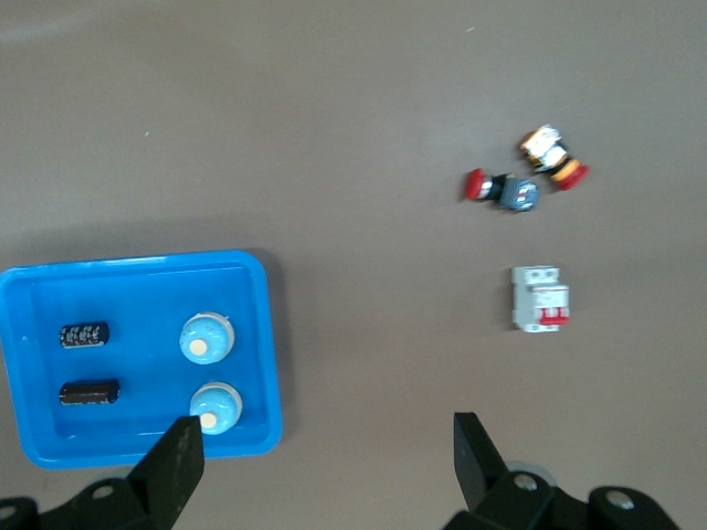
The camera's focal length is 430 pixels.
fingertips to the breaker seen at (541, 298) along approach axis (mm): 315
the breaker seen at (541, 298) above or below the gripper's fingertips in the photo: above
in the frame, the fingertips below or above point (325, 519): above
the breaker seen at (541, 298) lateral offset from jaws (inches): right: 8.8
